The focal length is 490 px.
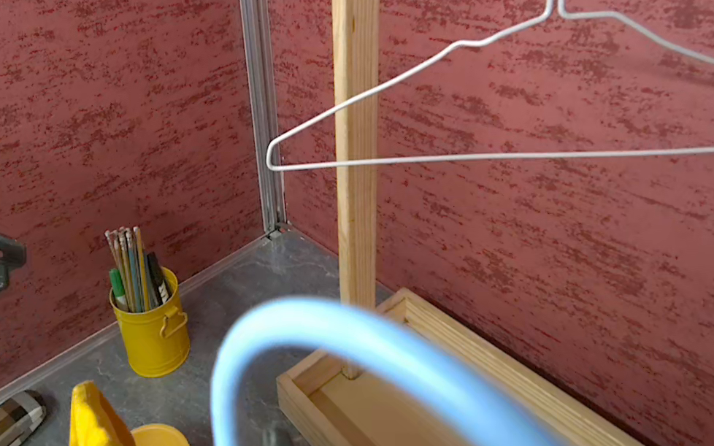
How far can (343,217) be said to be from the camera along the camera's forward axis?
545mm

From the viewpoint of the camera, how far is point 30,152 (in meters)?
0.590

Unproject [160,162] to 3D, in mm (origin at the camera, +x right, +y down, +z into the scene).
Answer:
(-323, -93, 757)

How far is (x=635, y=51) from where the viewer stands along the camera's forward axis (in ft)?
1.560

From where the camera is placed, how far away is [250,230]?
977 mm

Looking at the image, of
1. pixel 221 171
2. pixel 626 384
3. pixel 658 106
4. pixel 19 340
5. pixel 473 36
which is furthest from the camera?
pixel 221 171

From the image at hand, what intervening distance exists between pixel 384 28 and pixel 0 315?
2.177 feet

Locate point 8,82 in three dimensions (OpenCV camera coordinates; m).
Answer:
(-0.443, -0.167, 0.537)

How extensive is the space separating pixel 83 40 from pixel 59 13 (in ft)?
0.147

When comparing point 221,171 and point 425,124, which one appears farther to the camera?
point 221,171

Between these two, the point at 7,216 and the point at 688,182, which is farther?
the point at 7,216

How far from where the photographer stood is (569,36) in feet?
1.649

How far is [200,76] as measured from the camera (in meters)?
0.756

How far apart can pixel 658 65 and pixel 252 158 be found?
0.623 meters

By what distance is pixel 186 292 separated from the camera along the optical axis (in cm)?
80.7

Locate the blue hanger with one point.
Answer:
[301,312]

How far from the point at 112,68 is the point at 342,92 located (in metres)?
0.384

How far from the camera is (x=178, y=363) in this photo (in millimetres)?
682
